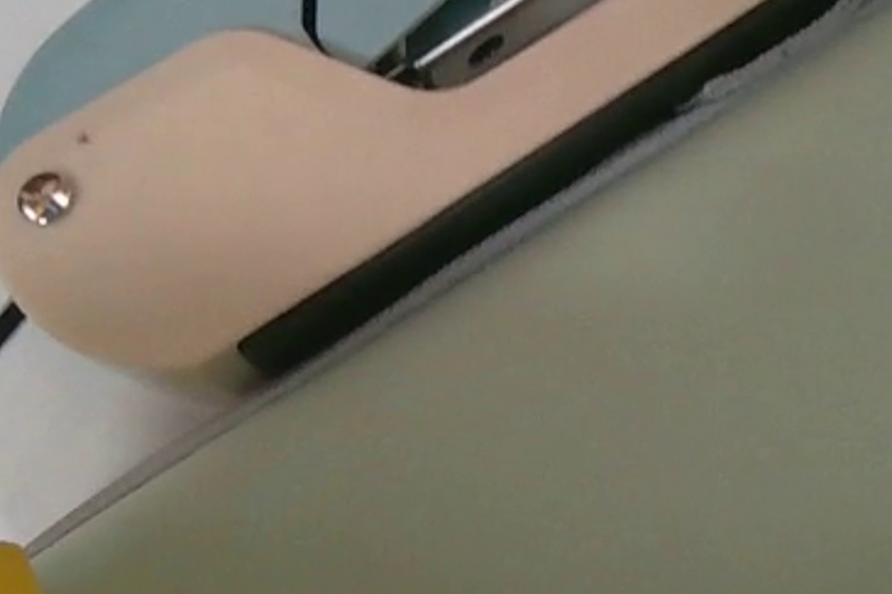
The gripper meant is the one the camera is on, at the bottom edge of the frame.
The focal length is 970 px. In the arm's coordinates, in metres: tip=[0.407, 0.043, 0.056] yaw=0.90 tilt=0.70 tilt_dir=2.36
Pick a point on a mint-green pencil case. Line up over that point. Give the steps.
Mint-green pencil case: pixel (700, 385)
Where the gripper would land: (513, 592)
Gap right in the image ≈ 0.019 m
Gap up in the image ≈ 0.021 m
Image right, in the arm's axes = (cos(yaw), sin(yaw)) = (cos(0.90), sin(0.90)) = (0.622, 0.783)
Image up, in the arm's axes = (-sin(yaw), cos(yaw)) = (-0.783, 0.622)
Move = gap right × image right + gap up × image up = 0.019 × (0.622, 0.783) + 0.021 × (-0.783, 0.622) = (-0.005, 0.028) m
Target = tip + move = (0.407, 0.043) + (-0.005, 0.028) = (0.402, 0.071) m
Distance to move = √((-0.005)² + 0.028²) = 0.028 m
Lined up to begin with (within 0.02 m)? 0.028 ≥ 0.02, so no
